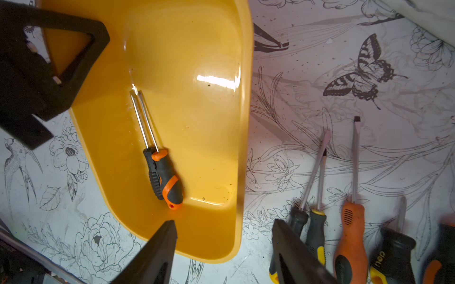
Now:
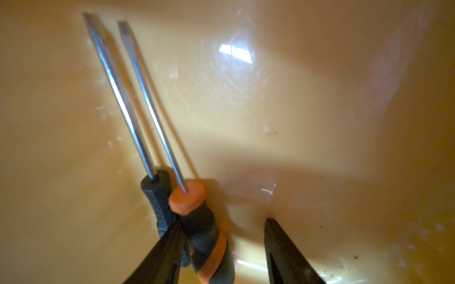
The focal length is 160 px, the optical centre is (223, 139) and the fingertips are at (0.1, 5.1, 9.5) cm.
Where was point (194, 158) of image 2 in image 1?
[162, 139]
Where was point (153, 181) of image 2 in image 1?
[148, 149]
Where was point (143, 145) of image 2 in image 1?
[145, 136]
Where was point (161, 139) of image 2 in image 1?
[151, 133]
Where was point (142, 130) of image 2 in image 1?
[145, 129]
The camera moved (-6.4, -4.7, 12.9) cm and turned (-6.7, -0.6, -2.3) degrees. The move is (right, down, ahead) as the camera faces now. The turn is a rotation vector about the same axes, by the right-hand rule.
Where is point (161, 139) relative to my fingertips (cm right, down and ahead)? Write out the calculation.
Match in image 1: (151, 133)
Lens distortion: small, but non-square pixels can throw off triangulation
Depth ≈ 8.3 cm
Right of the camera = (x - centre x) · depth / focal length = (161 - 223) · 8.3 / 160 = -3.2 cm
Down from the camera = (y - centre y) · depth / focal length = (139 - 139) · 8.3 / 160 = 0.0 cm
From the fingertips = (right, down, depth) - fingertips = (-3.2, 0.0, 8.3) - (0.1, 5.1, 9.5) = (-3.3, -5.1, -1.2) cm
Between the fingers? no
